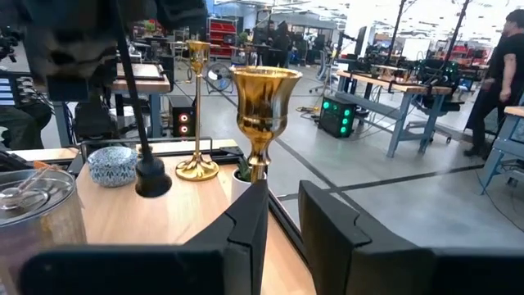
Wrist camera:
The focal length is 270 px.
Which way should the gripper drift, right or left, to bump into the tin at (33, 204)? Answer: left
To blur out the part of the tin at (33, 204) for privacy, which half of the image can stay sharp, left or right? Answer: right
